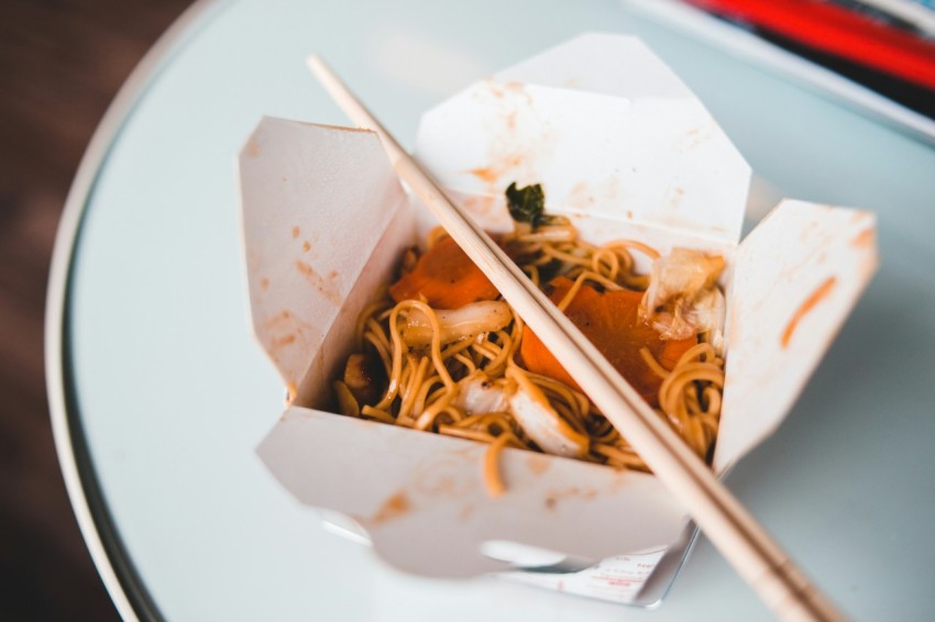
Between the tangle of noodles at <499, 348> and the box lid flap at <455, 496>, the one that lies farther from the camera is the tangle of noodles.
Comparing pixel <688, 143> and pixel <347, 470>, the more distant object is pixel <688, 143>.
Behind the sliced carrot at <607, 336>, at a greater camera distance, sits pixel <108, 308>, by 6.7 centimeters.
Measured from the camera, pixel <95, 296> is 32.6 centimeters away.
As the crow flies, pixel <347, 470> to the sliced carrot at <607, 336> is 9.0 centimeters.
distance from the tangle of noodles at <499, 348> to the box lid flap at <455, 496> is roughly 6.3 centimeters
